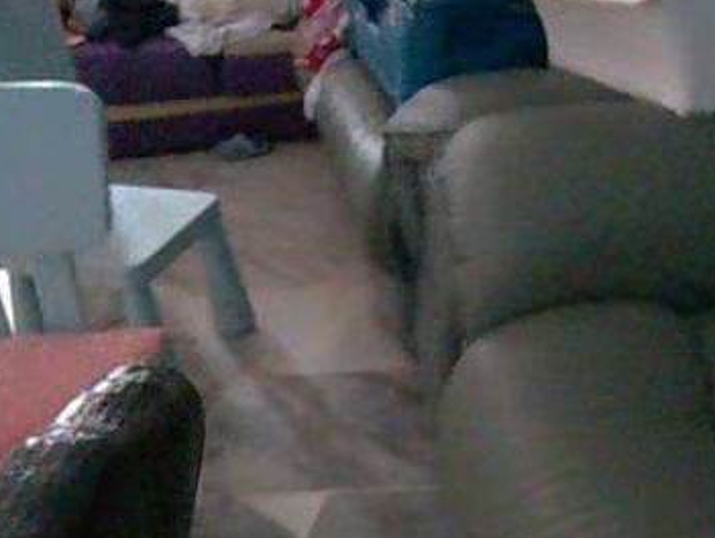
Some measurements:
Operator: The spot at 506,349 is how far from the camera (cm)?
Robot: 75.9 cm
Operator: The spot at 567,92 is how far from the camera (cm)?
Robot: 97.2 cm
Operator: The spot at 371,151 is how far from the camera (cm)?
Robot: 123.9 cm
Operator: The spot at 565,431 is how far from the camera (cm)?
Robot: 65.5 cm
